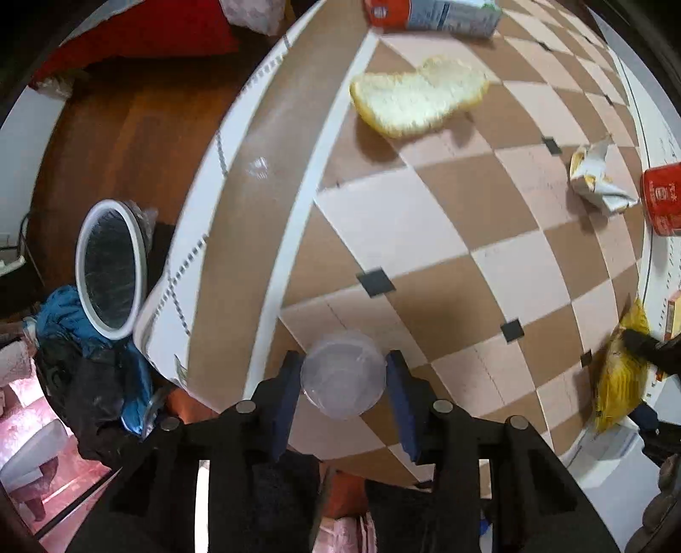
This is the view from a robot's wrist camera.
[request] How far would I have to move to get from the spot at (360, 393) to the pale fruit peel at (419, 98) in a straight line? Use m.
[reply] 0.148 m.
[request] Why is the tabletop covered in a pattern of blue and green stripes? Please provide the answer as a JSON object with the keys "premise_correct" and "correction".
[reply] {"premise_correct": false, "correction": "The tabletop does not have blue and green stripes; it has a pattern of brown and pale diamonds."}
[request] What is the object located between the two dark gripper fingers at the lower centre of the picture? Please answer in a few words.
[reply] A small, round, translucent container.
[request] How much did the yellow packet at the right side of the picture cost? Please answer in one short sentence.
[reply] The price of the yellow packet cannot be determined from the photo.
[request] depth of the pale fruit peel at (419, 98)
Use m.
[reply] 0.098 m.
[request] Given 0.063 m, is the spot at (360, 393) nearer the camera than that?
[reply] Nope.
